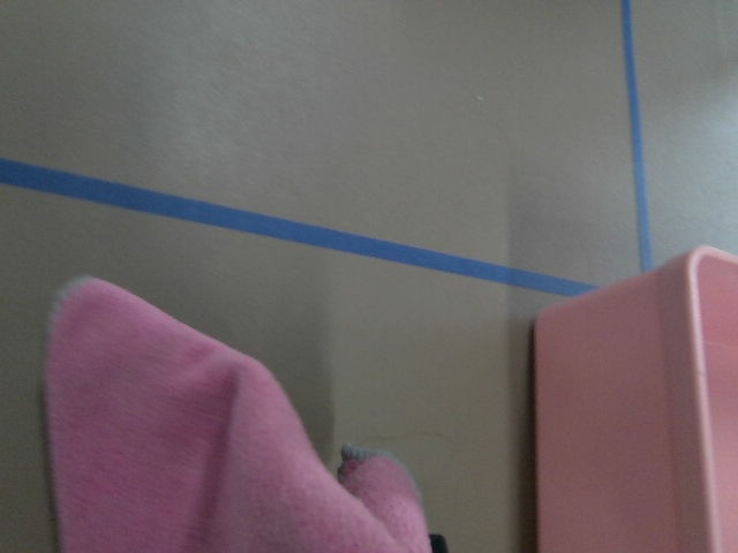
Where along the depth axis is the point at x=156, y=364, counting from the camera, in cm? approximately 19.1 cm
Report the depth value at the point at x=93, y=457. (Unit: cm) approximately 18.6 cm
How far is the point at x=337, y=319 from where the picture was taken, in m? approximately 0.254 m
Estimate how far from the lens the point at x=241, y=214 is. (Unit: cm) approximately 24.4 cm
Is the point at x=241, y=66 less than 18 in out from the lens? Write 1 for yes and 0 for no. 1
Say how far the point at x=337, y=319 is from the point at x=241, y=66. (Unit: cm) approximately 13.2 cm
